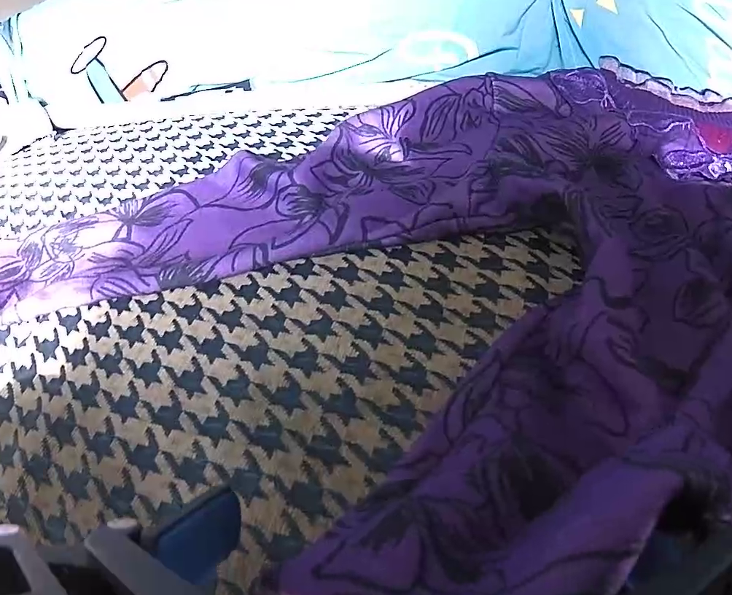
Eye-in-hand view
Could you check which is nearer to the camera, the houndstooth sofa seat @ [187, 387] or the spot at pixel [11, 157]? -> The houndstooth sofa seat @ [187, 387]
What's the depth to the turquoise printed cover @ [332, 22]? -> 49.5 cm
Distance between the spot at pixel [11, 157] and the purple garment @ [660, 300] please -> 64.9 cm
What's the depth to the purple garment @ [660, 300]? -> 23.9 cm
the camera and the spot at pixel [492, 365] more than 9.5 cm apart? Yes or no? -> Yes
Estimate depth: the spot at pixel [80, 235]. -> 33.7 cm
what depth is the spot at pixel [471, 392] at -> 20.2 cm
